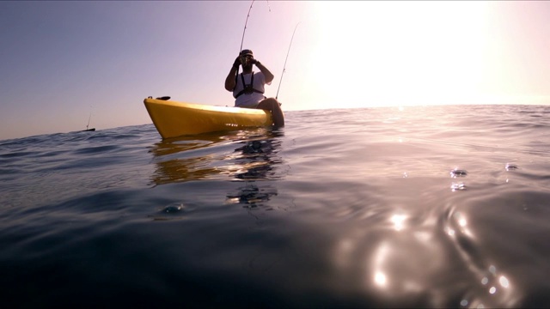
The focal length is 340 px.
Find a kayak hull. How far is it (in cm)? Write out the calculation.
Location: (200, 117)
Endpoints: (149, 115), (271, 120)
Size in pixels = sqrt((271 - 149)**2 + (120 - 115)**2) = 122 px
Physical size ~ 158.3 cm
Depth = focal length * physical size / size in pixels = 340 * 158.3 / 122 = 441.2 cm
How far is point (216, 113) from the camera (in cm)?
451.5
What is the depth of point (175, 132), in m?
4.260
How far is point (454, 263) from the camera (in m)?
1.461
